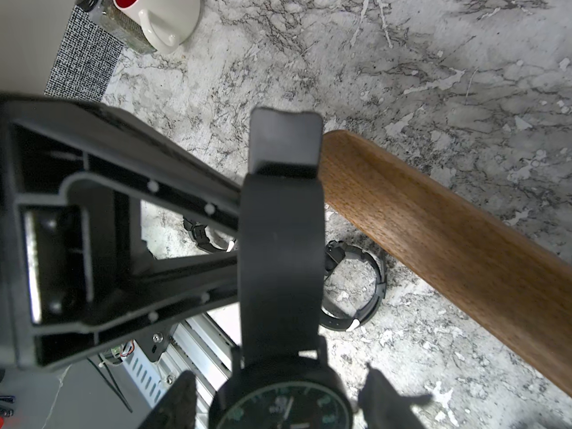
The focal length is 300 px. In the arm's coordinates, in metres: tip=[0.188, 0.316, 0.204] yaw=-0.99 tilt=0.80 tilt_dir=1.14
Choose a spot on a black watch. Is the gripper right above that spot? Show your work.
Black watch: at (279, 427)
Spot straight below the gripper: (282, 390)
Gap right in the image ≈ 0.007 m
Gap up in the image ≈ -0.004 m
Image right, in the arm's axes = (cos(yaw), sin(yaw)) = (cos(-0.99), sin(-0.99)) = (0.549, -0.836)
Image up, in the arm's axes = (-sin(yaw), cos(yaw)) = (0.836, 0.549)
Move = gap right · image right + gap up · image up = 0.007 · (0.549, -0.836) + (-0.004) · (0.836, 0.549) = (0.000, -0.008) m
Goal = tip + move = (0.188, 0.316) + (0.000, -0.008) = (0.188, 0.308) m
Length of the move = √(0.000² + (-0.008)²) = 0.008 m
Lined up (within 0.02 m)? 0.008 < 0.02, so yes
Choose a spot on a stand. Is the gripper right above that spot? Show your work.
Stand: at (510, 284)
Spot straight below the gripper: (282, 390)
Gap right in the image ≈ 0.078 m
Gap up in the image ≈ 0.031 m
Image right, in the arm's axes = (cos(yaw), sin(yaw)) = (cos(-0.99), sin(-0.99)) = (0.549, -0.836)
Image up, in the arm's axes = (-sin(yaw), cos(yaw)) = (0.836, 0.549)
Move = gap right · image right + gap up · image up = 0.078 · (0.549, -0.836) + 0.031 · (0.836, 0.549) = (0.069, -0.048) m
Goal = tip + move = (0.188, 0.316) + (0.069, -0.048) = (0.257, 0.268) m
Length of the move = √(0.069² + (-0.048)²) = 0.084 m
Lined up (within 0.02 m)? 0.084 ≥ 0.02, so no
